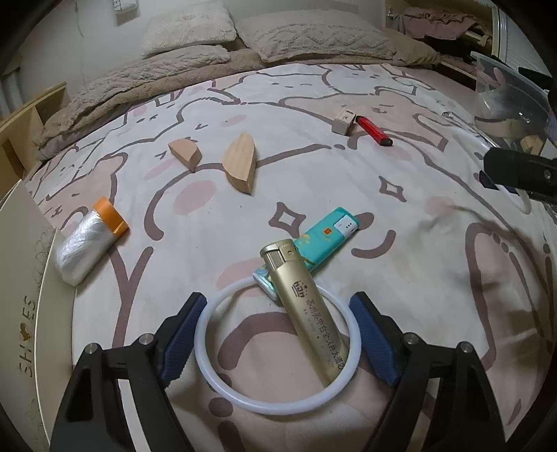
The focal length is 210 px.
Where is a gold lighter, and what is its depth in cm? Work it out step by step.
Location: (304, 305)
Opposite edges: (290, 318), (323, 301)
Size in pixels = √((323 - 290)² + (318 - 301)²) = 37 px
Actual size ≈ 1.8 cm
Distance from the camera = focal length · actual size / size in pixels = 210 · 1.8 / 37 = 10.2 cm
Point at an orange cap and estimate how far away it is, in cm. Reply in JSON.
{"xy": [105, 209], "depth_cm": 14.4}
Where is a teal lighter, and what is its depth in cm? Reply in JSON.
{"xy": [320, 242], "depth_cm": 13.2}
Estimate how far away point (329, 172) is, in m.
0.186
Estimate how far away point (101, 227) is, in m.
0.142
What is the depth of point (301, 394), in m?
0.087
